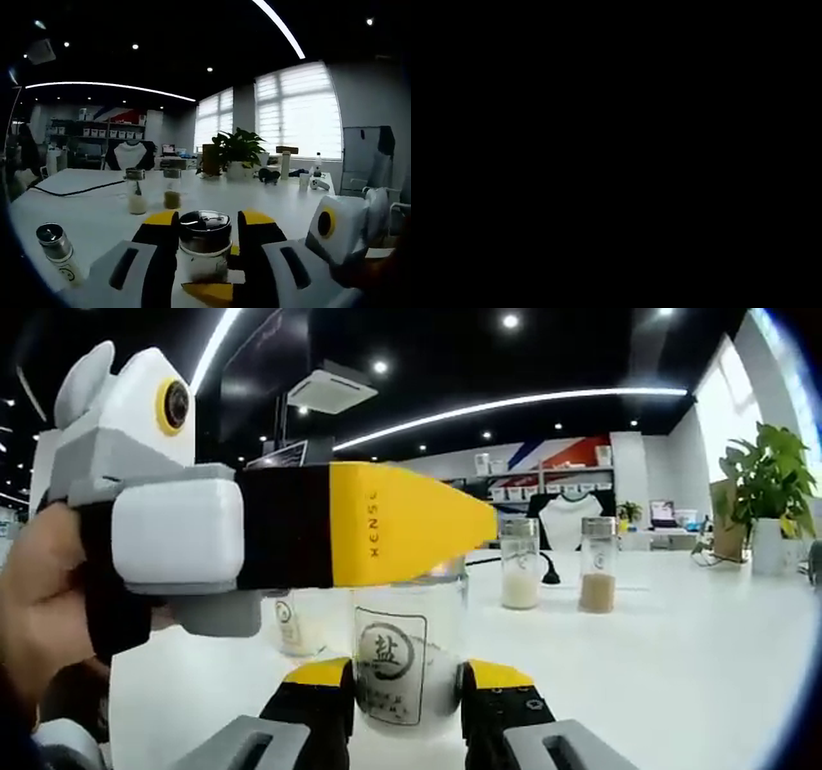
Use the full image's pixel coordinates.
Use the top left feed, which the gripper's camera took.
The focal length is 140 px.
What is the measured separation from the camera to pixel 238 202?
46.1cm

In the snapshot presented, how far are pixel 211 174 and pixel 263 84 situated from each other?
7.988ft

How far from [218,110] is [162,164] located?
2.510 m

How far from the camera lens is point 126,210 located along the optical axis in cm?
30.7

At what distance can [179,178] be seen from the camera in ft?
1.283

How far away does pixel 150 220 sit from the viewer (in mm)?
84

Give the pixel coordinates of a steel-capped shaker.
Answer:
(56, 249)

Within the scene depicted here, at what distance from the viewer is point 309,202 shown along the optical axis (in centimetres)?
41.1

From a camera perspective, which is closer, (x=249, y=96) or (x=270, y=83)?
(x=270, y=83)

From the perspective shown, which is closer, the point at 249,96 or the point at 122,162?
the point at 122,162

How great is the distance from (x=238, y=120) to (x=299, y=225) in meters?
2.921

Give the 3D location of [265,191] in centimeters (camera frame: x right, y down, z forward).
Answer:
(27.4, 19.4, 61.6)

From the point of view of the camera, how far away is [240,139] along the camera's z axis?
945 mm

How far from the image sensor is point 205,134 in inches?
160.19

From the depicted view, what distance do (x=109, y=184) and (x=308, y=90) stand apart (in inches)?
109.01

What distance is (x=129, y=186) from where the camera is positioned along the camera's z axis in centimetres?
29.2

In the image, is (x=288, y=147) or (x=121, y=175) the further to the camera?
(x=288, y=147)

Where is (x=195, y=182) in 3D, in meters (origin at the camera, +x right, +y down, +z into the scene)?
(-0.085, 0.175, 0.778)
